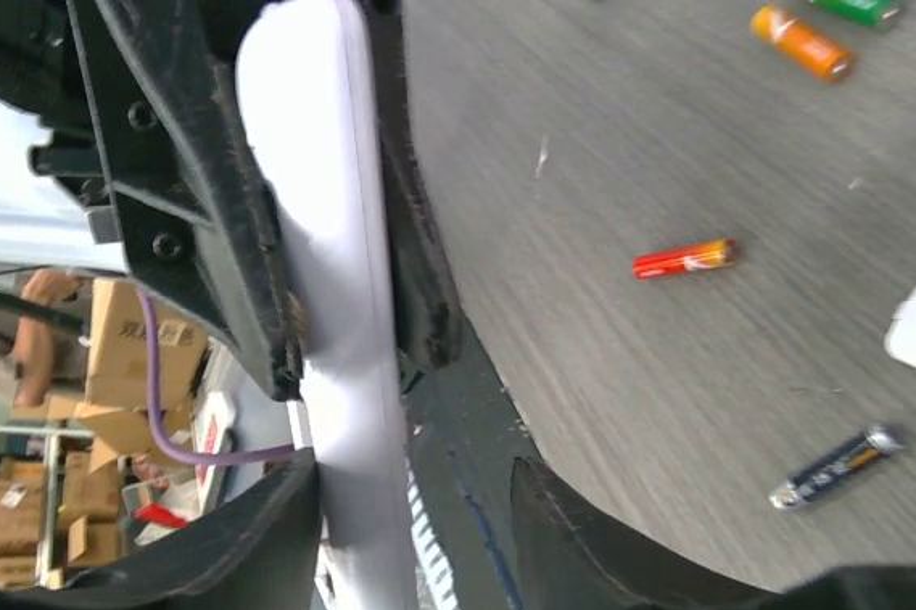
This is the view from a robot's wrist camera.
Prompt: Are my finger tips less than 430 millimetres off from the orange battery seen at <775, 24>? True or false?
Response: True.

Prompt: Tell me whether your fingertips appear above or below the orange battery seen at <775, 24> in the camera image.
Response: Below.

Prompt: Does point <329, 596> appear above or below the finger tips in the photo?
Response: Below.

